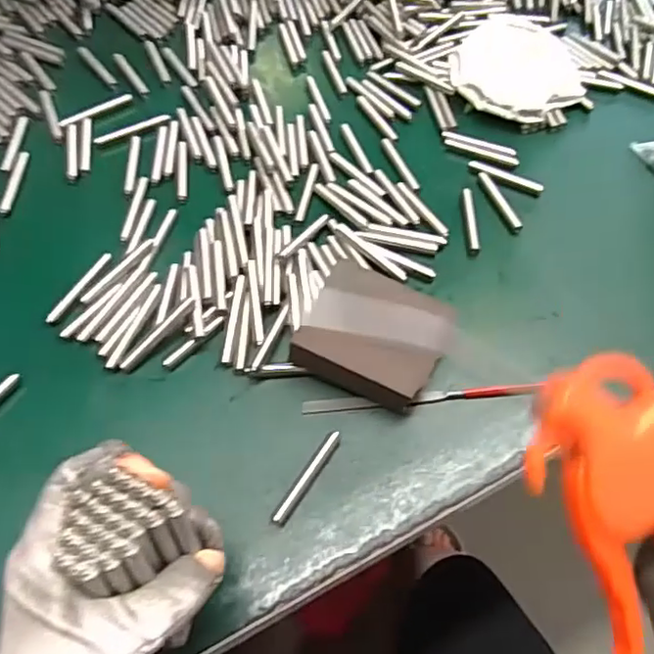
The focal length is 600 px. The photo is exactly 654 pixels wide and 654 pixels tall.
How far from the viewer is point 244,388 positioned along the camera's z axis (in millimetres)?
367

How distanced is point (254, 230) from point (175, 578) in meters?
0.24

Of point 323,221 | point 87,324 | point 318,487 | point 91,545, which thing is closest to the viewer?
point 91,545

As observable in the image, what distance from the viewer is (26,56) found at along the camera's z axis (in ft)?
1.78

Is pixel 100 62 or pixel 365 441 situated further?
pixel 100 62

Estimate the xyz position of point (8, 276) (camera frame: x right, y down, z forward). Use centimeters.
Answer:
(-20.6, -3.2, 41.2)

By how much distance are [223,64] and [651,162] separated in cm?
36.1

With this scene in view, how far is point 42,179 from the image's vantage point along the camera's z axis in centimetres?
46.1

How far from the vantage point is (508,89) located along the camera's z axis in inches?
18.76

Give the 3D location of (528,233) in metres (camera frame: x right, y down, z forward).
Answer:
(0.146, -0.067, 0.427)

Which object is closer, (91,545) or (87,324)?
(91,545)

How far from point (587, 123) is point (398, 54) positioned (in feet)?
0.57

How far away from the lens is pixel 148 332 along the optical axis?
382mm

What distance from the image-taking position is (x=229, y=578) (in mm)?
307

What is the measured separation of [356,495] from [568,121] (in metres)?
0.36

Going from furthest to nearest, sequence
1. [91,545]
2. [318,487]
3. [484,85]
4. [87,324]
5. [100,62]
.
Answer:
[100,62]
[484,85]
[87,324]
[318,487]
[91,545]

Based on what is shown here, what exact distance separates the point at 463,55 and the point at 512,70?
4.4 centimetres

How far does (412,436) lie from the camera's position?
34.5 cm

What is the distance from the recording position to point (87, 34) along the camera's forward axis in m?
0.56

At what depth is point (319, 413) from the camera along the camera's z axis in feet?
1.15

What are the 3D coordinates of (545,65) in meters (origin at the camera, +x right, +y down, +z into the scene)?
(0.183, -0.218, 0.494)

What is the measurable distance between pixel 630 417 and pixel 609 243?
0.796ft
